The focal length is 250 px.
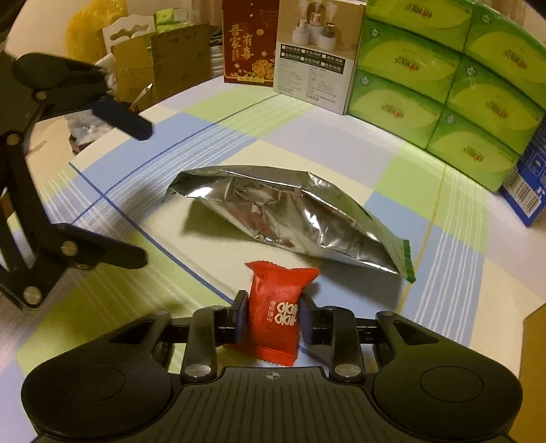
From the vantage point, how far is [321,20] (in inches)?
10.01

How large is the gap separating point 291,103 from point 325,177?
0.606 ft

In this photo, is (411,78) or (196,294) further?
(411,78)

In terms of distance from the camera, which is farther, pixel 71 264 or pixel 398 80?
pixel 398 80

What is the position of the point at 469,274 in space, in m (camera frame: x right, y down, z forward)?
(0.188, 0.038, 0.187)

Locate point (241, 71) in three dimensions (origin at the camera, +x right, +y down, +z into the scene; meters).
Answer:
(-0.052, -0.289, 0.382)

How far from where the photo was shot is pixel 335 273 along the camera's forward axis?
0.186 m

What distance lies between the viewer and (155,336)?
70mm

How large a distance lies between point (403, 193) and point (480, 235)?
0.109 metres

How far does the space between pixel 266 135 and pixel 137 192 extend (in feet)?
0.543

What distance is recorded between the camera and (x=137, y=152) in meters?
0.271

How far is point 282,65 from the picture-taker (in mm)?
343

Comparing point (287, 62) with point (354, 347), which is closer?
point (354, 347)

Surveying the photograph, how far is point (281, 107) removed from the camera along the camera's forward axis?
0.351m

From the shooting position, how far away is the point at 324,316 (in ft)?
0.329

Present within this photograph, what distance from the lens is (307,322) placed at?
0.105 meters

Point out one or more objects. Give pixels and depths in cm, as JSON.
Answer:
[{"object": "red snack packet", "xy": [275, 317], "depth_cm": 13.1}]

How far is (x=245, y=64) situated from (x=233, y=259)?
36.2 centimetres
